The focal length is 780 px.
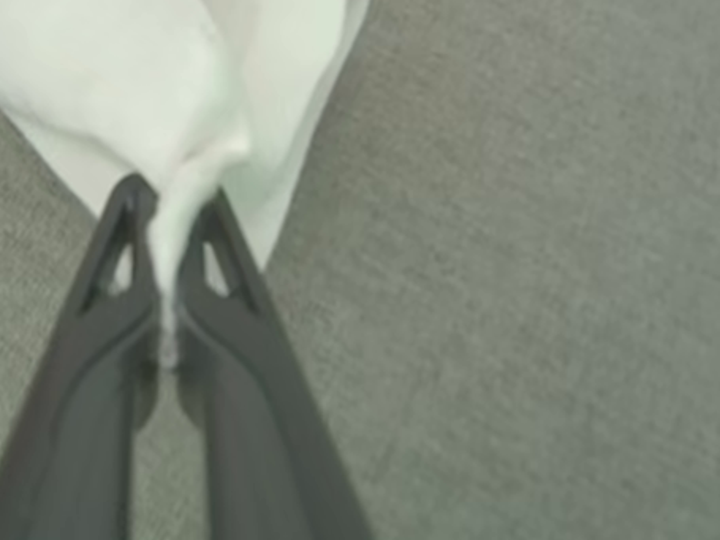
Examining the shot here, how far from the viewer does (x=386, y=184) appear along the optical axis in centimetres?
20.1

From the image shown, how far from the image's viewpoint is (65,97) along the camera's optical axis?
0.392ft

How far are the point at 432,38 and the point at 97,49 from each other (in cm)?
12.7

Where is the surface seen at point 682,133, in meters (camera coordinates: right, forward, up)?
(0.088, 0.240, 0.039)

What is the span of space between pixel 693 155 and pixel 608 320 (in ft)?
0.20

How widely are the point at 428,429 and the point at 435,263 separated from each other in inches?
1.54

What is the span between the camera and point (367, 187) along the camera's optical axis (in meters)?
0.20

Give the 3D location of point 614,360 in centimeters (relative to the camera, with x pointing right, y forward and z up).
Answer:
(5.7, 20.4, -2.0)

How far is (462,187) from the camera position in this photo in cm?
20.8

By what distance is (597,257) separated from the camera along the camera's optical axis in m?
0.21

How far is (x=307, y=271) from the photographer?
0.19 m

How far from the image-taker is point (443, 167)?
0.21m

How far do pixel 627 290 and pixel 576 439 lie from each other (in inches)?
1.63

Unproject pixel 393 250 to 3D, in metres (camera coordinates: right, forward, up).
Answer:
(0.007, 0.195, 0.005)

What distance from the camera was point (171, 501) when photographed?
0.16 meters

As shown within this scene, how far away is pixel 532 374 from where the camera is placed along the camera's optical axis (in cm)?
19.5
